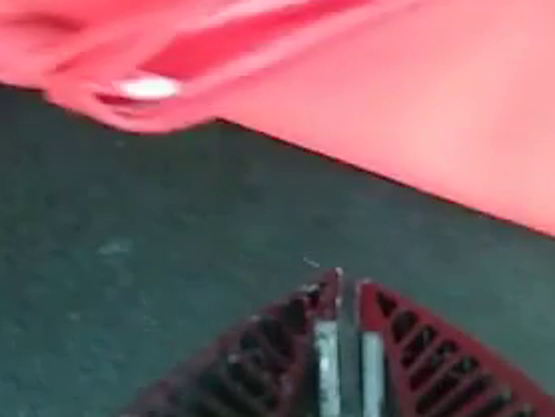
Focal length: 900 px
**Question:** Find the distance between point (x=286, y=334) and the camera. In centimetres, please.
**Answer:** Looks like 11.8 cm.

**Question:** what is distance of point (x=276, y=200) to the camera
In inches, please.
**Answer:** About 7.4 in from the camera.

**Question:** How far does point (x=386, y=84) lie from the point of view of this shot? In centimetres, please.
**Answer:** The depth is 16.8 cm.

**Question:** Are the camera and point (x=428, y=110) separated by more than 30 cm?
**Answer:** no

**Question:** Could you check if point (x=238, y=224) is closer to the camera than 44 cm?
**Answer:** yes

